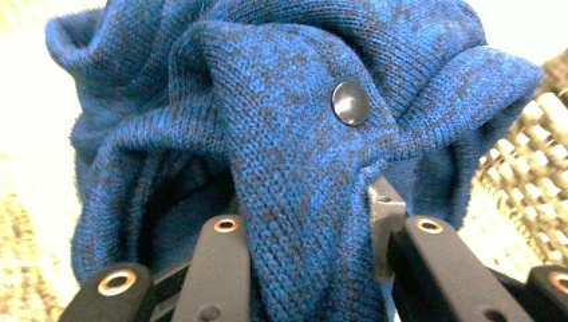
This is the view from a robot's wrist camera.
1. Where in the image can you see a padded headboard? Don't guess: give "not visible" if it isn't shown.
not visible
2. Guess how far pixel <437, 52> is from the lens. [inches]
3.3
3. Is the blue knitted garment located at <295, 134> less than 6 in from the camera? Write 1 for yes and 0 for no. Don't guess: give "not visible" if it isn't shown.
1
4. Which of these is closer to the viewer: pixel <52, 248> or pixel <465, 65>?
pixel <465, 65>
